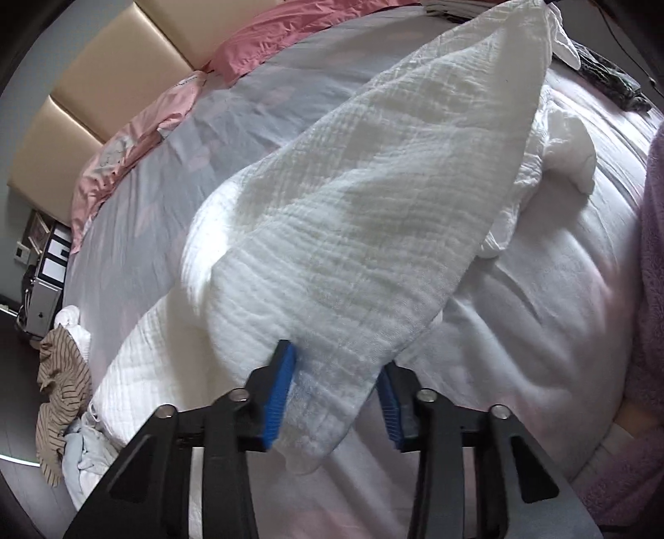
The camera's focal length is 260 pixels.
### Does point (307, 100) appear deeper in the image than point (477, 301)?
yes

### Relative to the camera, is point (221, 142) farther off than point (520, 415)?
yes

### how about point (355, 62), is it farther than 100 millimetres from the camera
yes

